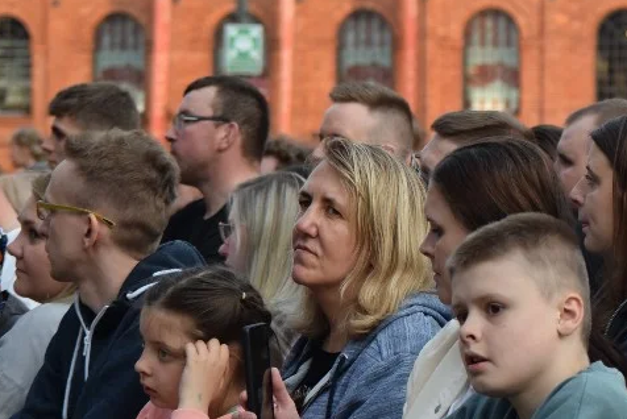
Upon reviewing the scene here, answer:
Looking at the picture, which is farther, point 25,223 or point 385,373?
point 25,223

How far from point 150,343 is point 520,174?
1.18m

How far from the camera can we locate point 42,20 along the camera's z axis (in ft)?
149

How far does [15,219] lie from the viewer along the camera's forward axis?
367 inches

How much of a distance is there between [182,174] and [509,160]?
3499 millimetres

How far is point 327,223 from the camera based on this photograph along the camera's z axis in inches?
213

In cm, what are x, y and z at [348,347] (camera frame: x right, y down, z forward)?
(10, 40, 539)

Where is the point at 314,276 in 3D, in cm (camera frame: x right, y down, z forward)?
(0, 19, 538)

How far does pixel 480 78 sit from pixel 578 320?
38.8m

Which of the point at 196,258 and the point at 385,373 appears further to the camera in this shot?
the point at 196,258

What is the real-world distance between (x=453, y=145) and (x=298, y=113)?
36.2 meters

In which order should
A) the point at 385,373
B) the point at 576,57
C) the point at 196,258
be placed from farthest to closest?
the point at 576,57 → the point at 196,258 → the point at 385,373

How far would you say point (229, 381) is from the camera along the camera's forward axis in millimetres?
5397

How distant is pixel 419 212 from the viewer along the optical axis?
5.60 m

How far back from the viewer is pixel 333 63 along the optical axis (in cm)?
4306

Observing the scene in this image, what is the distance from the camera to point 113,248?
6.28 m

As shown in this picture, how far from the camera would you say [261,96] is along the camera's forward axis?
27.9 feet

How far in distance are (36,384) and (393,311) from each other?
1424 mm

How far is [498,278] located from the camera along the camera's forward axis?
4102 millimetres

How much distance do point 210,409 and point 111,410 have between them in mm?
457

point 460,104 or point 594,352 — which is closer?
point 594,352

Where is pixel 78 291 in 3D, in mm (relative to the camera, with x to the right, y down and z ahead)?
(-801, 282, 6361)

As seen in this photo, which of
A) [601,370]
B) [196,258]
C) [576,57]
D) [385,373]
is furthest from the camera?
[576,57]
